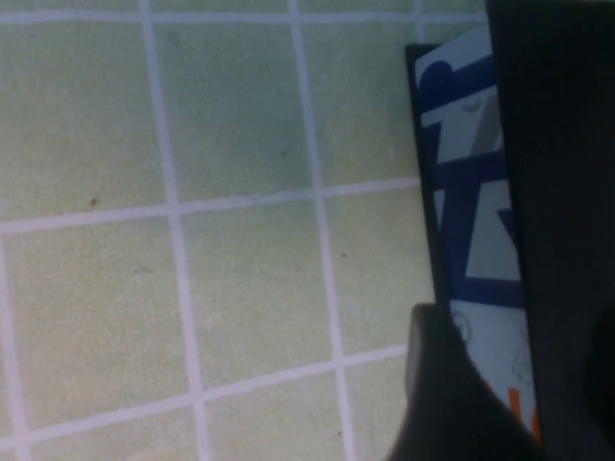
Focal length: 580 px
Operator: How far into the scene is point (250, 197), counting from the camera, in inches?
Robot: 6.1
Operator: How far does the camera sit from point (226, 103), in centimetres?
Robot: 15.4
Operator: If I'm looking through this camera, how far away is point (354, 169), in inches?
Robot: 6.6
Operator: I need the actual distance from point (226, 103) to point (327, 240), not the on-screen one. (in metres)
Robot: 0.046
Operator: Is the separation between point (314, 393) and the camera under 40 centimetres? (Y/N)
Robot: Y
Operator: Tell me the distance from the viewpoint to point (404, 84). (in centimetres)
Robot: 17.4
